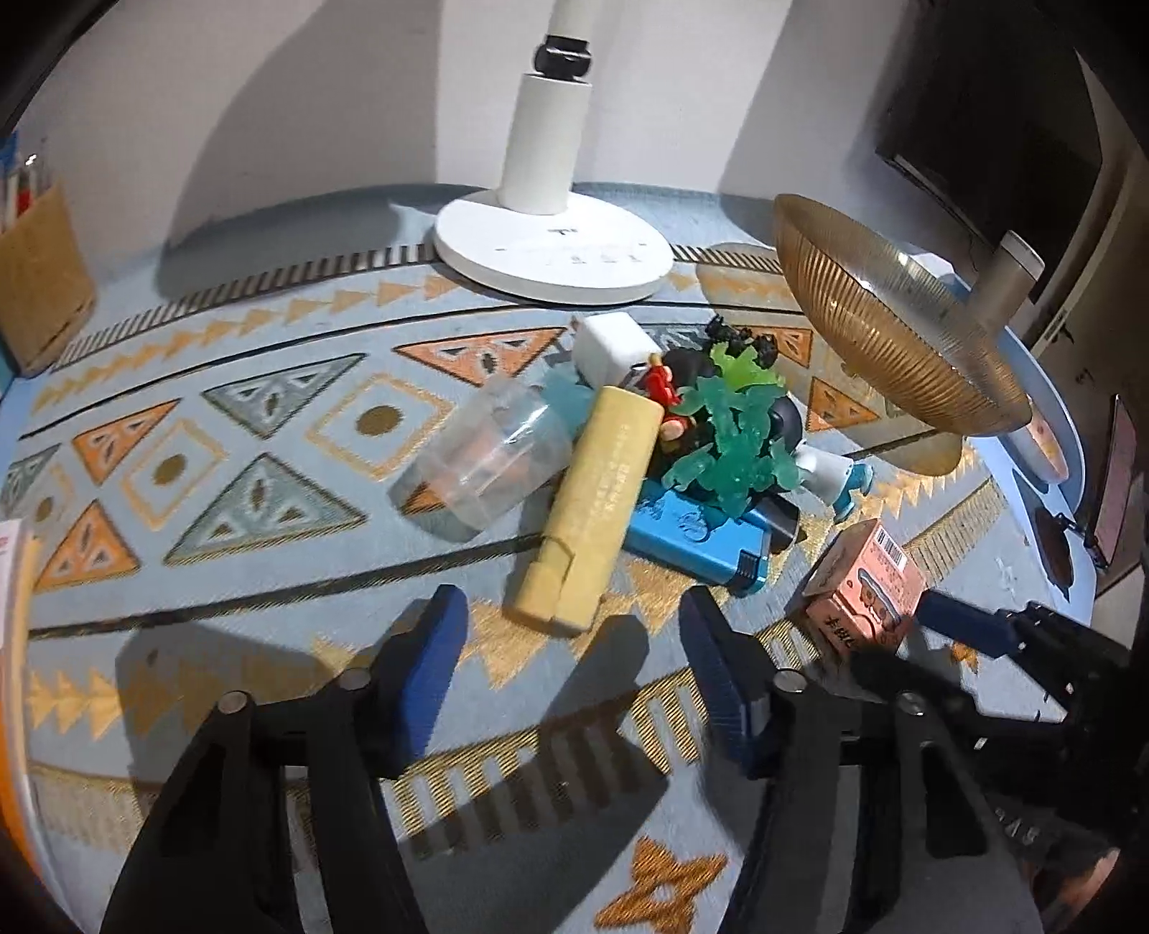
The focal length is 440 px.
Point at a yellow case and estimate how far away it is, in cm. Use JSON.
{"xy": [584, 533], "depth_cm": 13.0}
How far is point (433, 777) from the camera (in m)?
0.10
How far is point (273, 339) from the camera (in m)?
0.18
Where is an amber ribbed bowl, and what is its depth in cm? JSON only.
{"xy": [895, 325], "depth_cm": 17.7}
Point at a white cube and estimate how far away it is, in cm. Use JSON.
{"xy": [612, 348], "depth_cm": 17.3}
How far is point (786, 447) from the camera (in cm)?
14.9
